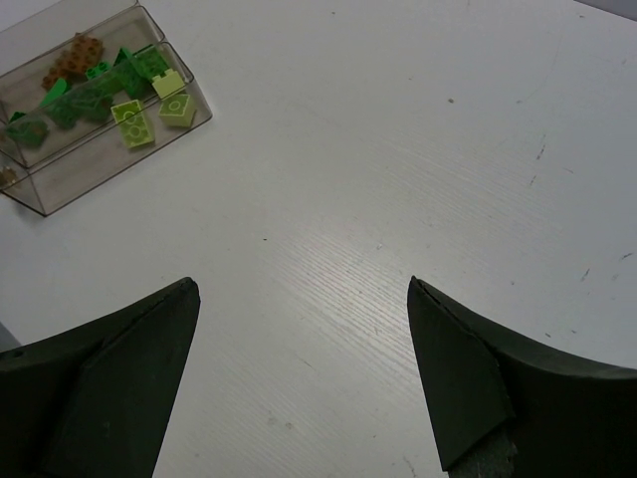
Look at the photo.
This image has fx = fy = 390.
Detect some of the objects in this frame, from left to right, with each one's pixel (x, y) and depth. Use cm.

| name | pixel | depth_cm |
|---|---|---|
| brown toy brick | [8, 176] | 41.7 |
| lime green toy brick | [30, 132] | 45.4 |
| clear plastic box | [53, 152] | 46.6 |
| lime green toy brick | [57, 106] | 44.4 |
| brown toy brick | [57, 72] | 50.5 |
| green toy brick | [61, 87] | 46.6 |
| green toy brick | [61, 112] | 45.2 |
| brown toy brick | [92, 49] | 51.1 |
| lime green toy brick | [93, 104] | 46.1 |
| green toy brick | [93, 73] | 48.5 |
| lime green toy brick | [102, 75] | 44.7 |
| green toy brick | [127, 69] | 45.4 |
| lime green toy brick | [136, 129] | 42.8 |
| lime green toy brick | [150, 64] | 45.5 |
| lime green toy brick | [166, 85] | 44.0 |
| lime green toy brick | [179, 111] | 43.1 |

